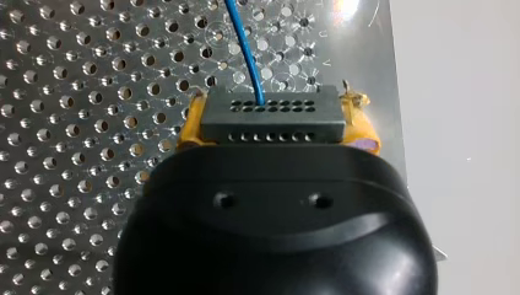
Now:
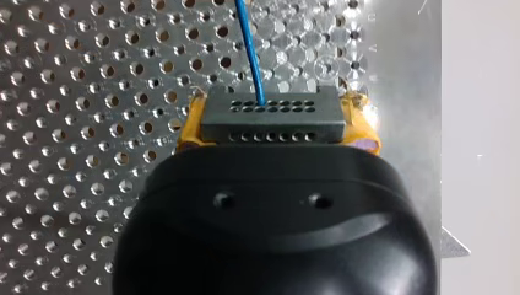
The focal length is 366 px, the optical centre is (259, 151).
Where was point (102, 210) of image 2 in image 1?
[96, 235]
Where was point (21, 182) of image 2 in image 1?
[14, 211]
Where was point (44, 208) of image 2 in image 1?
[38, 236]
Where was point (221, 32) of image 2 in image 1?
[205, 53]
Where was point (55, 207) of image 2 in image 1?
[49, 234]
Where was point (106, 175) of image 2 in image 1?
[98, 199]
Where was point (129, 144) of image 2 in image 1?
[120, 167]
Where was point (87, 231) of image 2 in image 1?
[82, 257]
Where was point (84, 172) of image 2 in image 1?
[76, 197]
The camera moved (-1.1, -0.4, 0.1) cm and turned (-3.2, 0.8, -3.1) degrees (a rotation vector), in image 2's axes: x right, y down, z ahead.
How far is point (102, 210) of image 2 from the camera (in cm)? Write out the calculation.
Same point in image 1: (96, 235)
Lens distortion: small
Without the rotation = (96, 235) rotated by (3.2, -0.8, 3.1) degrees = (88, 205)
Disparity in x = 88 − 102 = -14 px
Pixels from centre = 88 − 259 = -171 px
Depth = (focal length × move right − pixels from centre × move ahead) / disparity = (366 × (-1.1) − (-171) × 0.1) / (-14) = (-402.6 − (-17.1)) / (-14) = -385.5 / (-14) = 27.5 cm
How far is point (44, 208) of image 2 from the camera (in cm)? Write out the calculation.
Same point in image 1: (38, 236)
Lens distortion: small
Without the rotation = (38, 236) rotated by (3.2, -0.8, 3.1) degrees = (30, 203)
Disparity in x = 30 − 44 = -14 px
Pixels from centre = 30 − 259 = -229 px
Depth = (focal length × move right − pixels from centre × move ahead) / disparity = (366 × (-1.1) − (-229) × 0.1) / (-14) = (-402.6 − (-22.9)) / (-14) = -379.7 / (-14) = 27.1 cm
